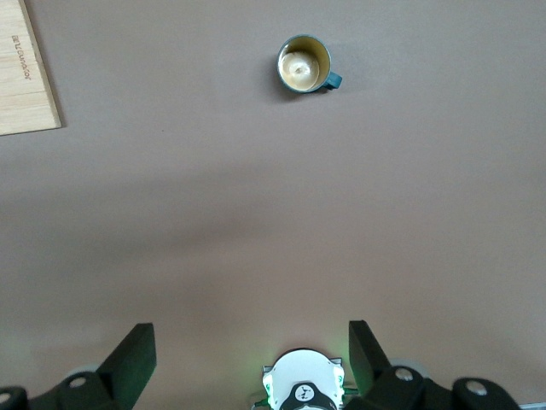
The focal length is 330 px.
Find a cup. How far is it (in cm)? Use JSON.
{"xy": [304, 60], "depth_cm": 57.7}
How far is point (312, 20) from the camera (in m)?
0.560
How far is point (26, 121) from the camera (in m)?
0.590
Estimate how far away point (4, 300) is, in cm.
70.8
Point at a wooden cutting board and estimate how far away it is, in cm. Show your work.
Location: (27, 104)
Edges: (30, 23), (30, 131)
Size in pixels = 131 − 23 = 108 px
Actual size ≈ 17.9 cm
Distance from the camera = focal length × actual size ÷ size in pixels = 330 × 17.9 ÷ 108 = 54.7 cm
